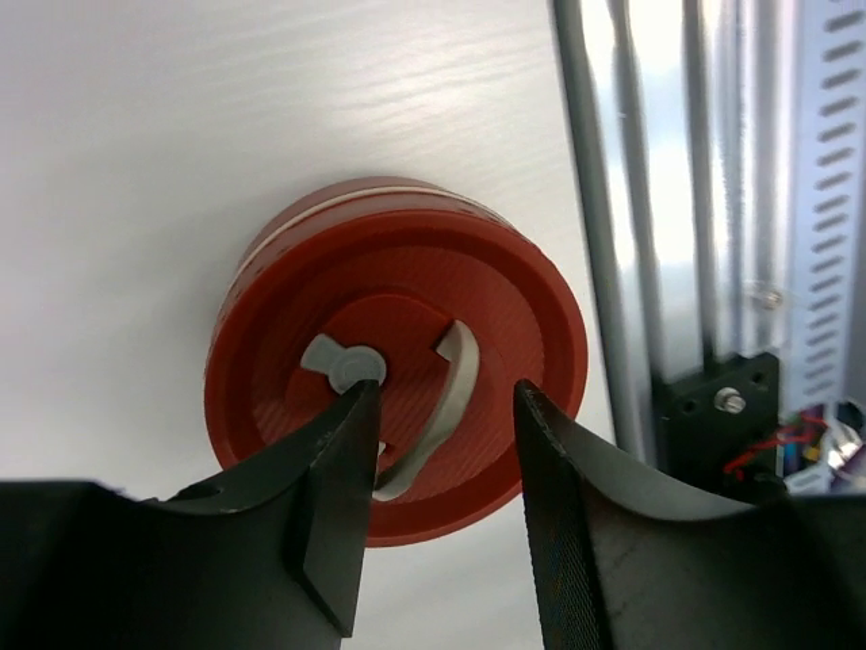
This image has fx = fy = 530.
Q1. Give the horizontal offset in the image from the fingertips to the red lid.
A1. Maybe 19 mm to the left.

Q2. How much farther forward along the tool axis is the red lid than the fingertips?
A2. The red lid: 21 mm.

